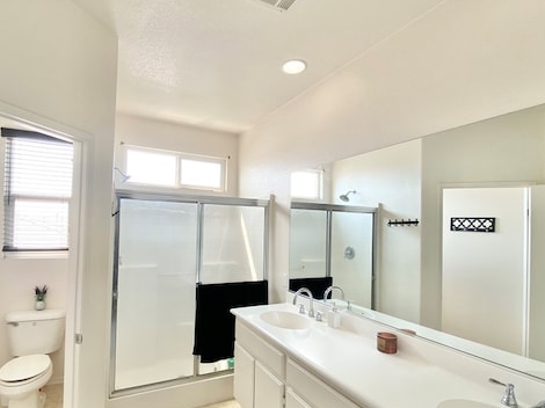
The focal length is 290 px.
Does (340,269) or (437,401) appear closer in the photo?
(437,401)

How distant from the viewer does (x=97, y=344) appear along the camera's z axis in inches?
60.6

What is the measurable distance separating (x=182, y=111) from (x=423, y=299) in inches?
97.4

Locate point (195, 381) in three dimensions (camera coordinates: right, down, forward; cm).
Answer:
(-70, 159, 239)

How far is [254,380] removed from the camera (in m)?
1.95

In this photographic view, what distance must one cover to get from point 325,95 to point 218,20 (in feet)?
3.20

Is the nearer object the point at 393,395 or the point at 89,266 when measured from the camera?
the point at 393,395

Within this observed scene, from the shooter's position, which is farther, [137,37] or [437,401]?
[137,37]

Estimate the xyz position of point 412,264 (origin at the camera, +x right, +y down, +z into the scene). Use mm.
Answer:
(794, 365, 1762)

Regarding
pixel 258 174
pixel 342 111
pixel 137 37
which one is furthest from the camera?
pixel 258 174

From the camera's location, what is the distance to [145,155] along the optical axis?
298cm

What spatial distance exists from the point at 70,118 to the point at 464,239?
6.91 feet

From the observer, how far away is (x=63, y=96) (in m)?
1.42

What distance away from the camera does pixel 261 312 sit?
224 centimetres

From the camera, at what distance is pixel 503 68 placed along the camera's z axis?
1.39 metres

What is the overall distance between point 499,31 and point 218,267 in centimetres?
239

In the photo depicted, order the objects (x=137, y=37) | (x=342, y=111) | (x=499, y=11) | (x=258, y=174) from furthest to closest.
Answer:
(x=258, y=174) > (x=342, y=111) > (x=137, y=37) > (x=499, y=11)

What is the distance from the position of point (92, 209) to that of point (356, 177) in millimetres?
1709

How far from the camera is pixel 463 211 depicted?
155cm

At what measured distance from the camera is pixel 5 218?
234 centimetres

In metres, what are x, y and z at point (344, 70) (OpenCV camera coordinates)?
(0.47, -0.90, 2.14)

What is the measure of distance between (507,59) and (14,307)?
3.74 meters

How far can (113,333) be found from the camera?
216 centimetres
